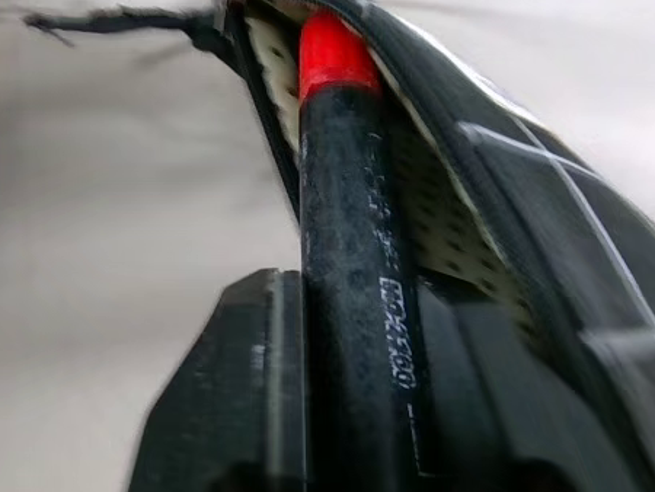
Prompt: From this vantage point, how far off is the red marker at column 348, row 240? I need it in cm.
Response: 8.3 cm

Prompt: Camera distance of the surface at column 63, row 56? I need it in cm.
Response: 28.0 cm

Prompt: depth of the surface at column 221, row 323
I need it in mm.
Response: 70 mm

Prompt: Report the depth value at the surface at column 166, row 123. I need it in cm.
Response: 24.4 cm

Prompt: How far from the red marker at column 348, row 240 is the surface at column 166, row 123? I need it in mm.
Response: 185 mm

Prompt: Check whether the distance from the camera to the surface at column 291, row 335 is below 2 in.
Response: no

